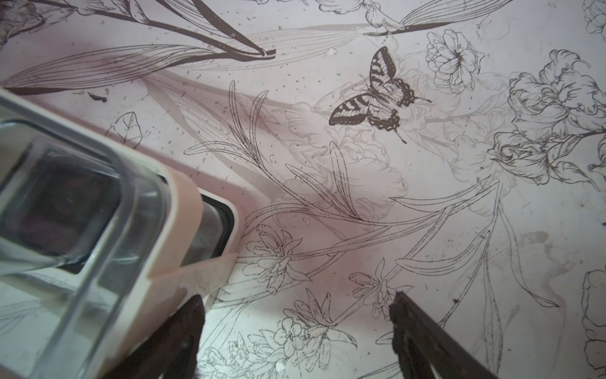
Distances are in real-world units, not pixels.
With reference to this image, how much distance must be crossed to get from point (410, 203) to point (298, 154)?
98 mm

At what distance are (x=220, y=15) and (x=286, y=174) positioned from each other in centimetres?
15.8

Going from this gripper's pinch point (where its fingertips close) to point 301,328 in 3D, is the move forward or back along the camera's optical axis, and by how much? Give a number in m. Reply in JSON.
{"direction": "forward", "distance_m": 0.054}

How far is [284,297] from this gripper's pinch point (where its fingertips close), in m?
0.063

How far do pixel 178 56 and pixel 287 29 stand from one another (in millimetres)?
102

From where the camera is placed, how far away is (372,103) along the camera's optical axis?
0.188 metres

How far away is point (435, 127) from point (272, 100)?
14.4 centimetres

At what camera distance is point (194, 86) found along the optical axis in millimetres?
186

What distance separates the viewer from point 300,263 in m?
0.158

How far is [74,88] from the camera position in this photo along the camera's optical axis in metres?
0.181

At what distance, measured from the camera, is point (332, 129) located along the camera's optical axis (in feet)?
0.597

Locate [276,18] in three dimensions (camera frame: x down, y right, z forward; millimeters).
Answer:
(-149, -20, 204)

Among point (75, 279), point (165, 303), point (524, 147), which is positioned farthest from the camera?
point (524, 147)

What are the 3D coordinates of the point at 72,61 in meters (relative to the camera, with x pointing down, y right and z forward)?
(-0.101, -0.198, 0.186)

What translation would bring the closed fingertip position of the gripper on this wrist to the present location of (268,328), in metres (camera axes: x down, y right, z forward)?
(0.042, -0.021, 0.054)

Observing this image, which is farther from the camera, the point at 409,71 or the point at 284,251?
the point at 409,71

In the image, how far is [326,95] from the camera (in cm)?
18.9

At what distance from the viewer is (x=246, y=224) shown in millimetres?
163

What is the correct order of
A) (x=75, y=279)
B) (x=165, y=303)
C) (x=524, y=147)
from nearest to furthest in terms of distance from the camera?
(x=165, y=303) → (x=75, y=279) → (x=524, y=147)

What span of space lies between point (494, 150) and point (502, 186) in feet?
0.096

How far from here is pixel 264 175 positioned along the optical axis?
0.562ft

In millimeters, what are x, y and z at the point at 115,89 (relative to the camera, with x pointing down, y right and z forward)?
(-77, -156, 182)

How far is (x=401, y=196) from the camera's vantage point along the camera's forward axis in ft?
0.563

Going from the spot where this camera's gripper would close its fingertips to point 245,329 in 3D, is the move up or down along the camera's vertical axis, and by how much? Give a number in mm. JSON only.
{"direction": "down", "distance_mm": 42}

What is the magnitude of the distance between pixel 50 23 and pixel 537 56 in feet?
1.499

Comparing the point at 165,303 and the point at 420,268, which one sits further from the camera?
the point at 420,268

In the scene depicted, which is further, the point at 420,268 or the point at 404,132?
the point at 404,132
